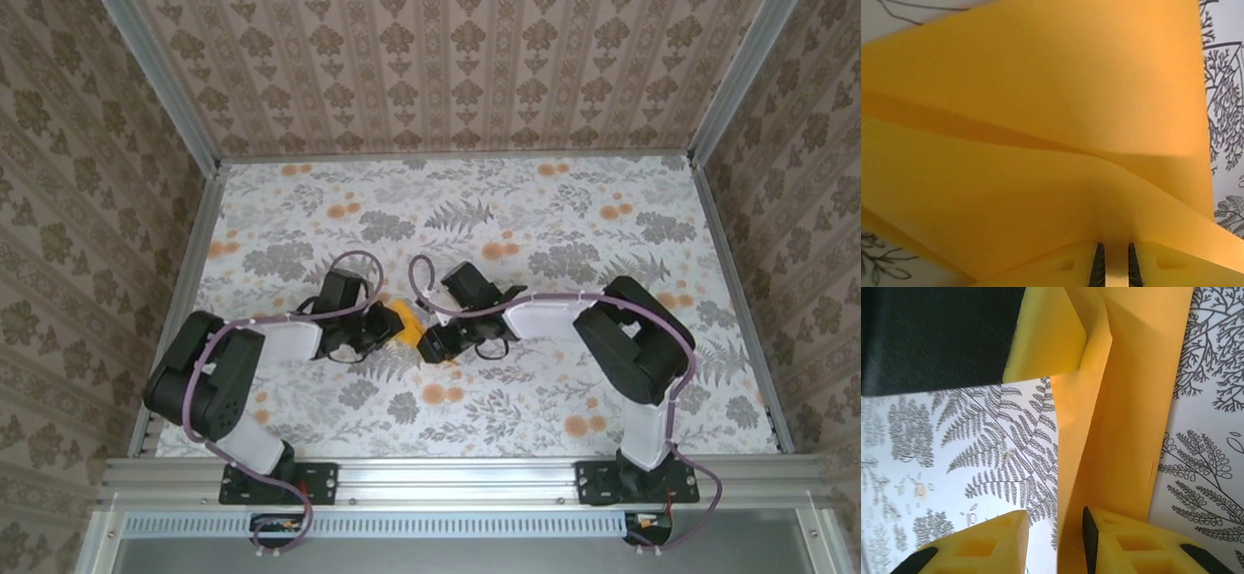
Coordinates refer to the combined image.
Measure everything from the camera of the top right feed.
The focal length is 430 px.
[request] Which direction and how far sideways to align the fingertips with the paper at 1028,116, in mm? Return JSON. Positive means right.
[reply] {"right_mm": -16}
